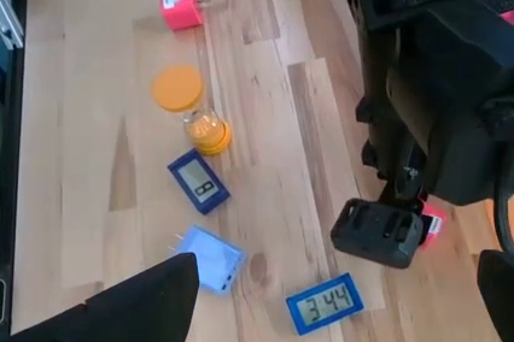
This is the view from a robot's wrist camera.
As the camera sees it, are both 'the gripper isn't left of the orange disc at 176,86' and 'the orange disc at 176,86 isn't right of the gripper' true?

yes

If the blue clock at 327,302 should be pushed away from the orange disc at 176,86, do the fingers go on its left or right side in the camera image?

left

